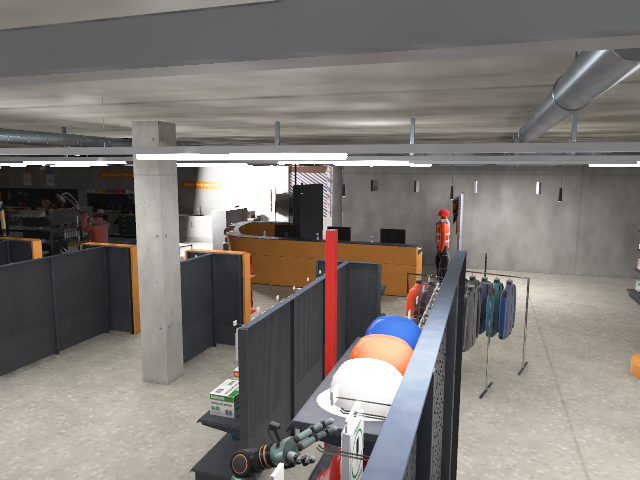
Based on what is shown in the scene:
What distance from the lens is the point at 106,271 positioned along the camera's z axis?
7.952 m

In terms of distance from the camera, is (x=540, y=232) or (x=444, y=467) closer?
(x=444, y=467)

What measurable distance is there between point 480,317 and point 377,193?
7667 millimetres

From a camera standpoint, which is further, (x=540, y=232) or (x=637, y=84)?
(x=540, y=232)

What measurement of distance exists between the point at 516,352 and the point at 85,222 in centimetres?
834.5

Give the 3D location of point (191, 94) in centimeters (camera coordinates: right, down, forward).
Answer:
(-92.5, -104.7, 364.5)

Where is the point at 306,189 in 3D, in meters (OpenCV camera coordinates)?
(-0.344, -1.286, 12.905)

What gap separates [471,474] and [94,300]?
19.395ft

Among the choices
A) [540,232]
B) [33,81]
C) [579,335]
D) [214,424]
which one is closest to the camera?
[33,81]

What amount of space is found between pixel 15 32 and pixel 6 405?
6.169 meters

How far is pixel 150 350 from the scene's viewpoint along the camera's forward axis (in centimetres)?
607.6

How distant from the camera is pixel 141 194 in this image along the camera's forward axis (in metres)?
5.831

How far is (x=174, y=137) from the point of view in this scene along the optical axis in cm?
594.5

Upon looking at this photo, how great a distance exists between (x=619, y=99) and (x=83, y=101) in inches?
162.86

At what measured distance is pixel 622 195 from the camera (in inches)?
476.66

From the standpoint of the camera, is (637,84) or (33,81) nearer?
(33,81)

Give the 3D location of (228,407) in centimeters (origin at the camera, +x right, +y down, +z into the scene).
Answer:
(-73.0, 133.6, 404.1)

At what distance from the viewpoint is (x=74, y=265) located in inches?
287.33

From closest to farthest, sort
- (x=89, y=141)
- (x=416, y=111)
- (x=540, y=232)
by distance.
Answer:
(x=416, y=111) < (x=89, y=141) < (x=540, y=232)

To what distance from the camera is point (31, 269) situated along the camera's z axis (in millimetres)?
6607

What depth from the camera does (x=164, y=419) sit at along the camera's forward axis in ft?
17.200

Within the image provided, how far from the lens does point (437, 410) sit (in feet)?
6.672

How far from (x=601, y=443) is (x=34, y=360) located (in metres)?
6.750
